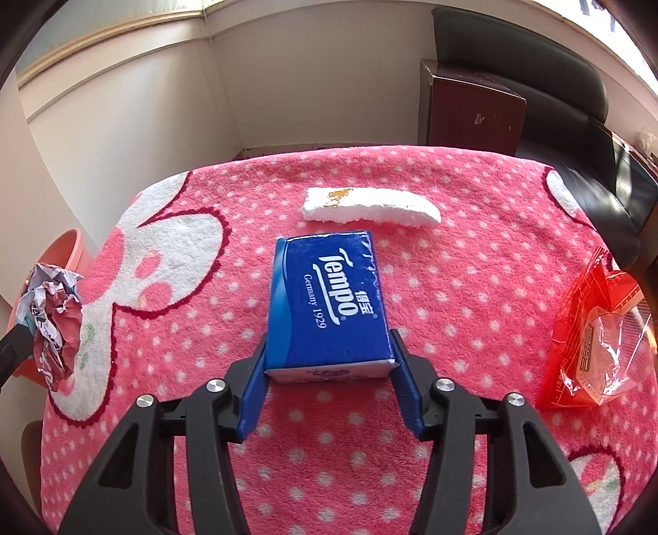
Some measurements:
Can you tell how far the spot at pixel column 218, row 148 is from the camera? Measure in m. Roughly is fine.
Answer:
approximately 1.10 m
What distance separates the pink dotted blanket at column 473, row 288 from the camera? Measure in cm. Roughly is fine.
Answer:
approximately 13 cm
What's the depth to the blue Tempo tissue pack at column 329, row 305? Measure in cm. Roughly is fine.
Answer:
approximately 11 cm
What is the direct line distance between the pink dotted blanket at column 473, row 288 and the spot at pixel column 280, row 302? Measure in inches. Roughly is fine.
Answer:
approximately 4 in
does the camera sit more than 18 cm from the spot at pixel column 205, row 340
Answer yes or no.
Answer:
no
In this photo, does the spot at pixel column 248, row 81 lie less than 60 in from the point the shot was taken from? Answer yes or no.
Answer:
yes
